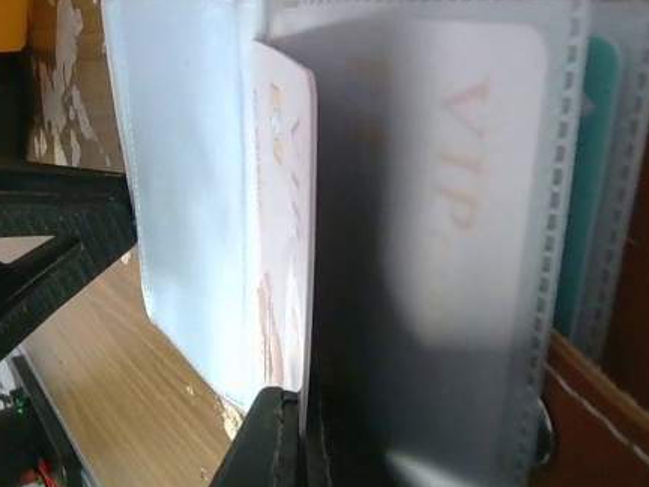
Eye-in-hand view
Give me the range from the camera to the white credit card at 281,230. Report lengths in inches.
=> 3.8 inches or so.
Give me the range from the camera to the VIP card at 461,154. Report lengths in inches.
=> 2.7 inches or so.
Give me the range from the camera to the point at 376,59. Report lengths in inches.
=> 3.0 inches or so.
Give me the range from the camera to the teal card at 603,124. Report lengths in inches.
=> 2.3 inches or so.
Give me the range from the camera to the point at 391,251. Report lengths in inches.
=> 3.3 inches or so.
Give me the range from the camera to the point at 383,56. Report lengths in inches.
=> 3.0 inches or so.
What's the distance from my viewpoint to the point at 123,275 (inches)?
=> Somewhere near 8.7 inches.
